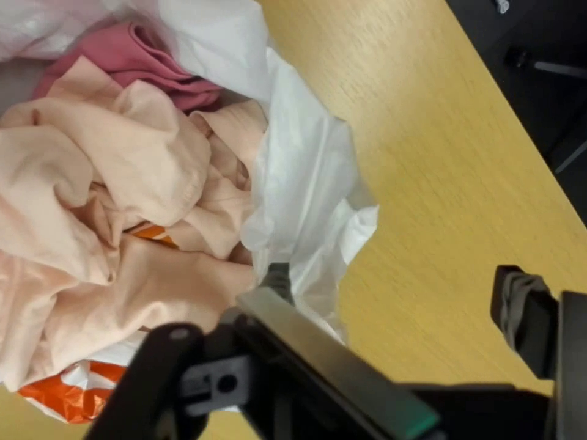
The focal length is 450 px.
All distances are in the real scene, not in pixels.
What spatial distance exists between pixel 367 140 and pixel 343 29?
0.088 meters

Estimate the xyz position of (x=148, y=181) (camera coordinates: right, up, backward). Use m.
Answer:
(-0.066, 0.018, -0.208)

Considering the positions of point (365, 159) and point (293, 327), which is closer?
point (293, 327)

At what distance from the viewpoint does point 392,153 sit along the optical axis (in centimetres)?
37.2

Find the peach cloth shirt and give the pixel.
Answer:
[130, 153]

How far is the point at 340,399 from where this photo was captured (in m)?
0.080

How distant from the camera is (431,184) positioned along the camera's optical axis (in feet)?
1.287

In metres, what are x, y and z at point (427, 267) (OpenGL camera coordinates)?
(0.133, -0.048, -0.440)

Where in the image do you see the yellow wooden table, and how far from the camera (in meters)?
[436,184], 0.393 meters

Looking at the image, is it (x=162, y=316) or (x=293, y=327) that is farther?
(x=162, y=316)

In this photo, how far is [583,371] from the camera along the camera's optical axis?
0.090m

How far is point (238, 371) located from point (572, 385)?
73mm

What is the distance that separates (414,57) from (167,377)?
0.311m

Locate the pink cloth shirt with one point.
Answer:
[143,65]

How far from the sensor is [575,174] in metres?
1.659

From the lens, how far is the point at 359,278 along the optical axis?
0.432 meters

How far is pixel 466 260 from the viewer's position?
44.2 cm

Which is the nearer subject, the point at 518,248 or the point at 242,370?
the point at 242,370

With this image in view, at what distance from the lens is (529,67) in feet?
4.537

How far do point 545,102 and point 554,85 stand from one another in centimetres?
5.7
